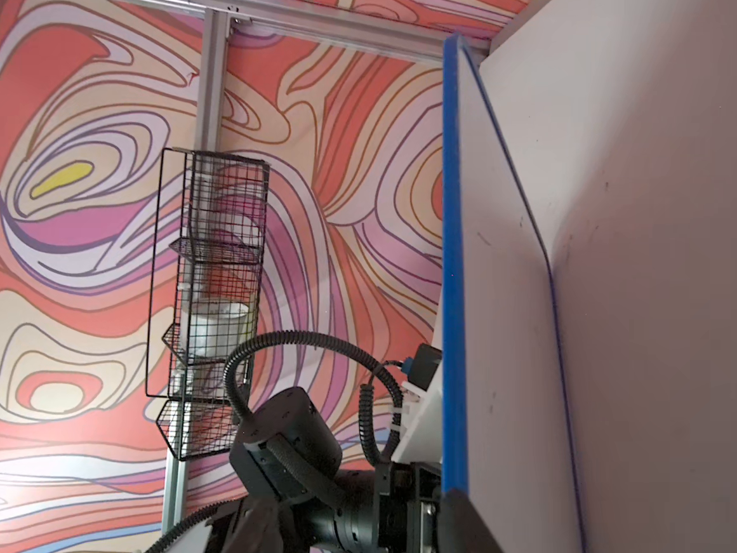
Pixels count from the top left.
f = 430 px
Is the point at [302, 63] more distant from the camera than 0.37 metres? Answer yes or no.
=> Yes.
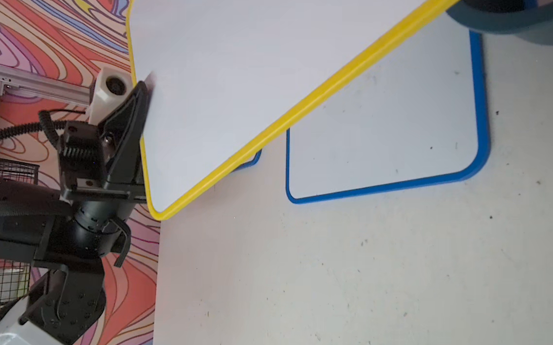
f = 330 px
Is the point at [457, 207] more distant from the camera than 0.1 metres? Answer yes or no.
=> Yes.
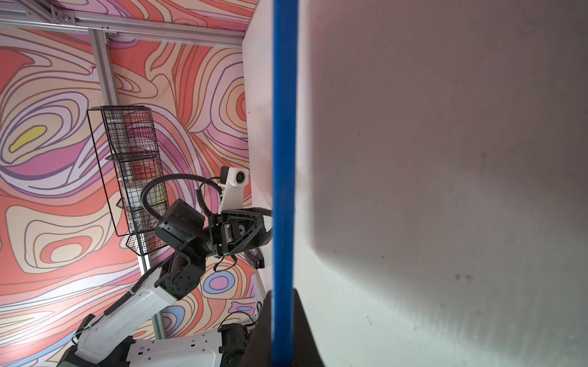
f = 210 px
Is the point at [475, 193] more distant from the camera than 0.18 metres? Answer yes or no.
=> No.
